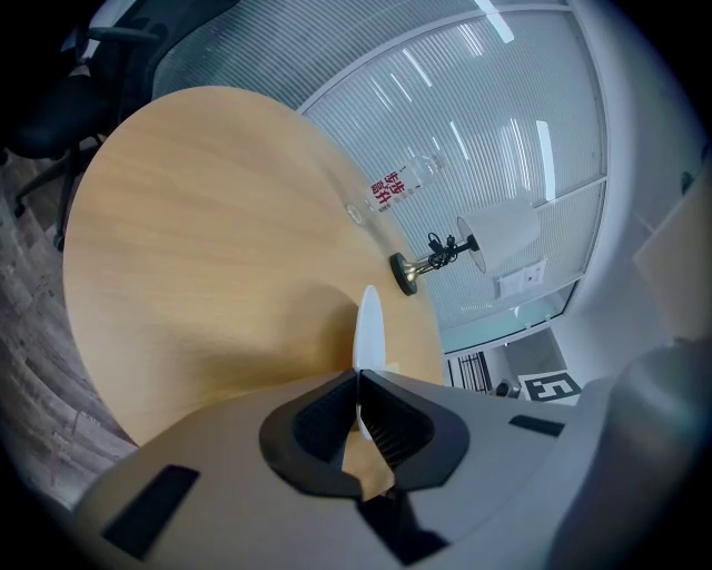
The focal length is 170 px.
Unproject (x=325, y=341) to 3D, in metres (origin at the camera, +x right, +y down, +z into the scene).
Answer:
(-0.031, 0.058, 0.169)

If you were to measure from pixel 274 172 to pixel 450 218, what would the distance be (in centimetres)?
99.5

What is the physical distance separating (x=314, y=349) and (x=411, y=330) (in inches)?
11.72

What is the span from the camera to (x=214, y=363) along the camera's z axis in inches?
3.25

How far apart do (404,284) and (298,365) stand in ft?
1.177

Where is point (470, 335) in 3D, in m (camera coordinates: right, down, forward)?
(1.467, 0.636, 1.864)

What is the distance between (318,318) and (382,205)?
0.881 feet

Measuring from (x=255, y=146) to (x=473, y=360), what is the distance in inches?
131.73

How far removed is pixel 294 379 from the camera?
124mm

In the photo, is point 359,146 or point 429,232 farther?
point 429,232

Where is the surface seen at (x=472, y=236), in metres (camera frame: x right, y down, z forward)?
(0.293, -0.125, 0.364)

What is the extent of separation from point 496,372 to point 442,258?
11.192ft

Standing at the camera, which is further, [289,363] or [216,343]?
[289,363]

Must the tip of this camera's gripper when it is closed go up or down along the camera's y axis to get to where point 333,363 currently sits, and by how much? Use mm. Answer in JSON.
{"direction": "down", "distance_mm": 27}

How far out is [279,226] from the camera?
17.5 cm

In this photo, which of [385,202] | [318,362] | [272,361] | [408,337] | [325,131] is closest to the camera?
[272,361]

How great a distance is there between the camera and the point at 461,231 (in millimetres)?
429

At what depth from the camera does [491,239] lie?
0.999 ft

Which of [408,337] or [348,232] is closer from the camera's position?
[348,232]

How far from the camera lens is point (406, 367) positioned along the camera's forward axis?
0.963 ft

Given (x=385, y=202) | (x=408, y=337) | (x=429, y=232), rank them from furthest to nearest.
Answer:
1. (x=429, y=232)
2. (x=408, y=337)
3. (x=385, y=202)

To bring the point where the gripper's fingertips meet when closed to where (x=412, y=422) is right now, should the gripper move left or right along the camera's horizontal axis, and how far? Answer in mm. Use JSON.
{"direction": "right", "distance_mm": 17}

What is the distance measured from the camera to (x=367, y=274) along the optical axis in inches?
12.25

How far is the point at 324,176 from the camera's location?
0.328m

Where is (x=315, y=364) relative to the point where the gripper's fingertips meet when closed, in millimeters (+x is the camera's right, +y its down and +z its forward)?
(-45, 20, 37)

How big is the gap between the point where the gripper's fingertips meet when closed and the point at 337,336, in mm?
81

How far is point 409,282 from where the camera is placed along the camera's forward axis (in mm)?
451
